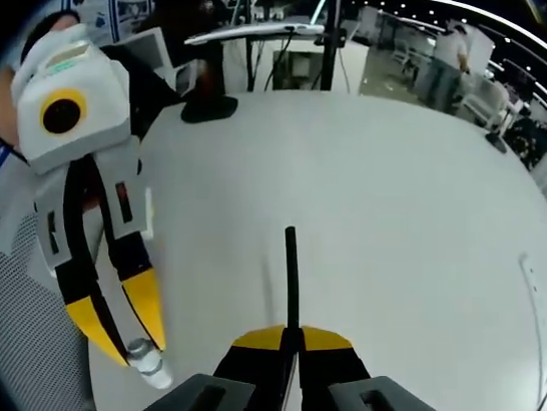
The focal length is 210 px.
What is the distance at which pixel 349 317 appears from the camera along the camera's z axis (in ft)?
0.457

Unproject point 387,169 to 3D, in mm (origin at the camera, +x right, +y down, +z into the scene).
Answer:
(147, -49, 247)

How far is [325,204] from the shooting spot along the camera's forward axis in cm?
20.9

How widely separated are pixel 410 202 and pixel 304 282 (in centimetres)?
16.0

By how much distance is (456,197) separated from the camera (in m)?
0.222

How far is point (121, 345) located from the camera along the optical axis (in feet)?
0.258

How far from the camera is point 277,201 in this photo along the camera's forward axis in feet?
0.694

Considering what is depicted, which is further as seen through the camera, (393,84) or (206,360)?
(393,84)

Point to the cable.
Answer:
(291, 271)

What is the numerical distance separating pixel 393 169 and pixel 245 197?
0.193 m

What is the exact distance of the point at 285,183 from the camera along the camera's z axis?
22.7 cm

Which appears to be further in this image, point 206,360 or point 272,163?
point 272,163

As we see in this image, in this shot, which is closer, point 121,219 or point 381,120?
point 121,219

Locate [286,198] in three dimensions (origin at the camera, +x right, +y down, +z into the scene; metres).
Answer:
(0.013, -0.007, 0.214)

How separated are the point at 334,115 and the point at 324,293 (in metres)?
0.294

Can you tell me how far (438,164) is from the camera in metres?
0.265

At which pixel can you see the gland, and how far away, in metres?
[145, 361], 0.075 metres

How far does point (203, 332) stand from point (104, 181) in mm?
126

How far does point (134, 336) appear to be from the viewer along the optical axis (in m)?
0.125
